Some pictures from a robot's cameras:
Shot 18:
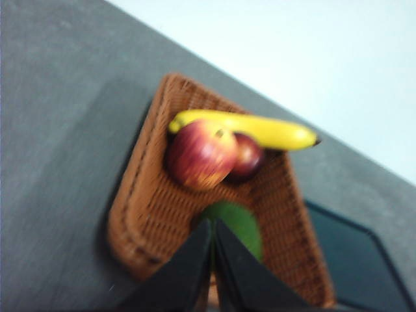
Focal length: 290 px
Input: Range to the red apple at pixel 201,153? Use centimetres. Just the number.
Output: 28.9
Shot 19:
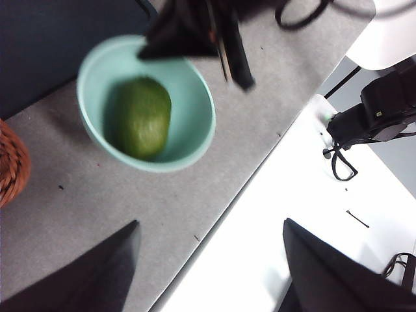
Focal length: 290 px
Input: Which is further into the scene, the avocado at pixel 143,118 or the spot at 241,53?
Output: avocado at pixel 143,118
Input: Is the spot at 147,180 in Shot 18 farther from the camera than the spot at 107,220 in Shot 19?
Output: nope
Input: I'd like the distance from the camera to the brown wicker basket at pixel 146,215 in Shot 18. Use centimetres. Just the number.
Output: 27.0
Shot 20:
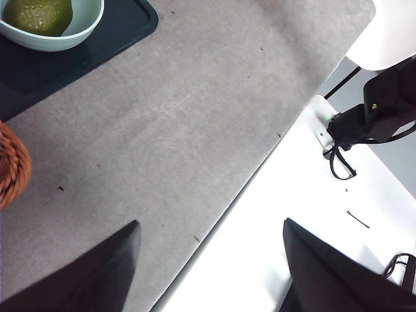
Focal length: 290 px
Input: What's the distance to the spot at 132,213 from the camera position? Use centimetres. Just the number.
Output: 32.4
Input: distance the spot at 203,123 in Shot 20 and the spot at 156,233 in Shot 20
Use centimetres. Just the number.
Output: 16.0
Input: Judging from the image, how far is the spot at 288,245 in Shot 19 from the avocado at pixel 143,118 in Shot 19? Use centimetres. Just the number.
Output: 19.8
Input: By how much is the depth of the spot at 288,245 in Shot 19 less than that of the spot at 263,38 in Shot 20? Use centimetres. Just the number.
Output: 41.1
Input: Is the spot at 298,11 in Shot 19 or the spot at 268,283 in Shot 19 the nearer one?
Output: spot at 268,283 in Shot 19
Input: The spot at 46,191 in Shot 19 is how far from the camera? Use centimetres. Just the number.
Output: 29.1
